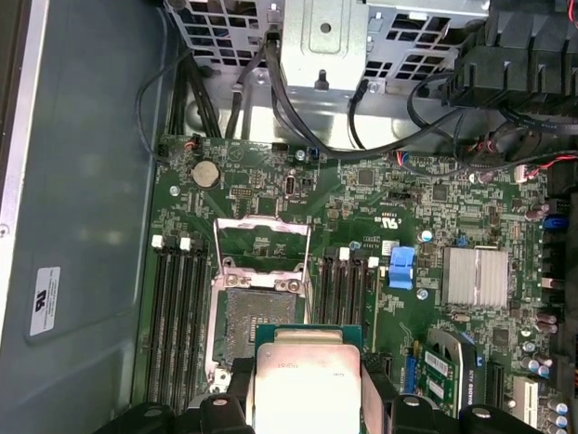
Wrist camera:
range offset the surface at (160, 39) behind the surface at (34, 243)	12.6cm
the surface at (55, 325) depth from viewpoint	17.5cm
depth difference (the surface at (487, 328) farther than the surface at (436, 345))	3.6cm
